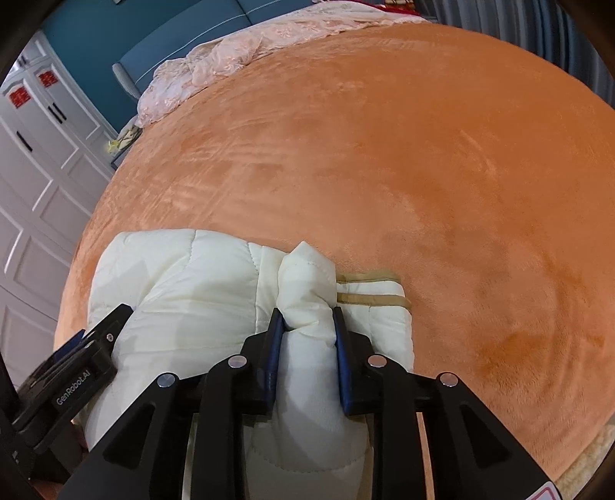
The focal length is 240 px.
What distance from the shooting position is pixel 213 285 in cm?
13.0

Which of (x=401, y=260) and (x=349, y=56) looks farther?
(x=349, y=56)

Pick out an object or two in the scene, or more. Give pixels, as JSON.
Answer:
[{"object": "cream fluffy rug", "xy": [588, 454]}]

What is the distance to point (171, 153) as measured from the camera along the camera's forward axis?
46.0 centimetres

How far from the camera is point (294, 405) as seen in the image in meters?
0.07

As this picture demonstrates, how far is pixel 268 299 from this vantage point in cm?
12.9

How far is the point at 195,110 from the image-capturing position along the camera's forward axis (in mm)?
633

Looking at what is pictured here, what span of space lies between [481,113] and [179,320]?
13.94 inches

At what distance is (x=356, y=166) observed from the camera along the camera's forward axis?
206 mm

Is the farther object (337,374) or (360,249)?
(360,249)

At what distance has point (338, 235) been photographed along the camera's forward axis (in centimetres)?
17.6

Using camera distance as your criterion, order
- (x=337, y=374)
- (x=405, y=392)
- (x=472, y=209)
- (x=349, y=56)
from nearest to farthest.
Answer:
(x=405, y=392)
(x=337, y=374)
(x=472, y=209)
(x=349, y=56)

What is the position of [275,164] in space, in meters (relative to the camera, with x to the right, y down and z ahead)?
(-0.037, -0.107, 0.255)

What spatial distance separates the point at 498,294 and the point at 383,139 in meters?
0.18

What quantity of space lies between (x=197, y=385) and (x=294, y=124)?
32.5cm

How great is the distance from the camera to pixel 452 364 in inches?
4.13

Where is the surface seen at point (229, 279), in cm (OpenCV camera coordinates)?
(-4.6, 1.2, 13.3)

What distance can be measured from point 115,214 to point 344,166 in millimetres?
541
